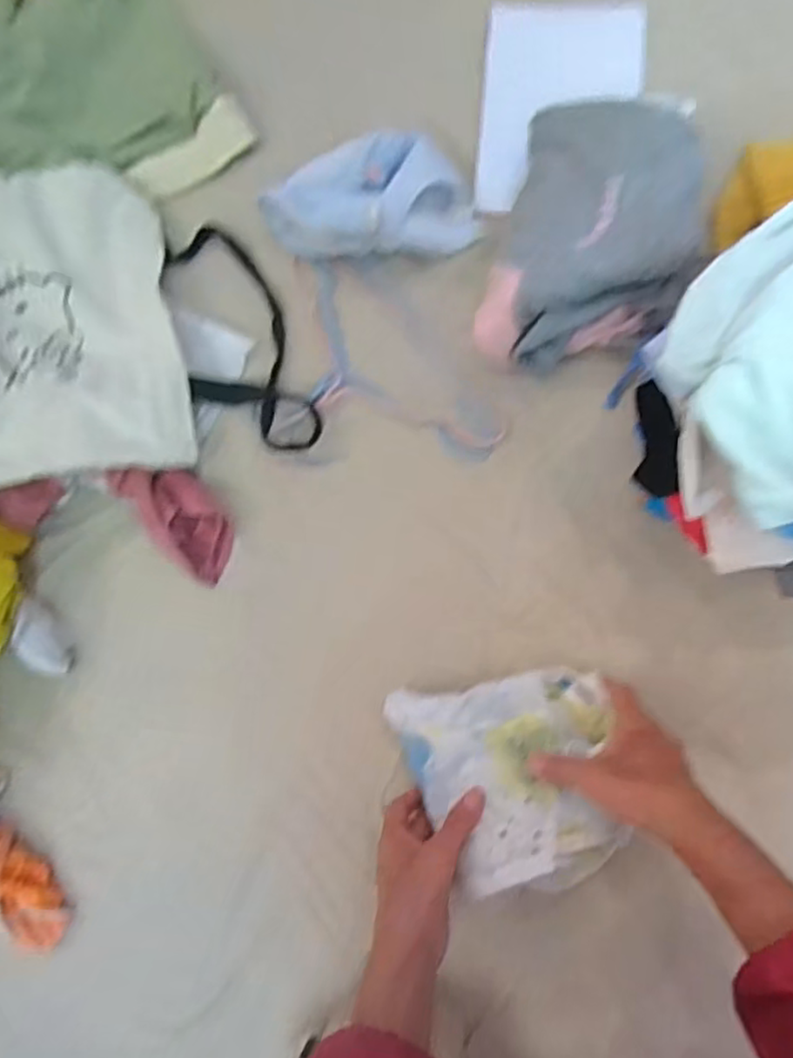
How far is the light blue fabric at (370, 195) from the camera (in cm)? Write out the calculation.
Edge pixels: (259, 200), (470, 191)
Physical size ≈ 19.4 cm
Apparent size = sqrt((470 - 259)^2 + (200 - 191)^2) = 211 px
Focal length ≈ 670 px
Distance from the camera = focal length * physical size / apparent size = 670 * 19.4 / 211 = 61.6 cm
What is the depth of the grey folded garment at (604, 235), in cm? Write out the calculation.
Edge pixels: (550, 106), (550, 370)
Physical size ≈ 21.5 cm
Apparent size = 370 - 106 = 264 px
Distance from the camera = focal length * physical size / apparent size = 670 * 21.5 / 264 = 54.6 cm
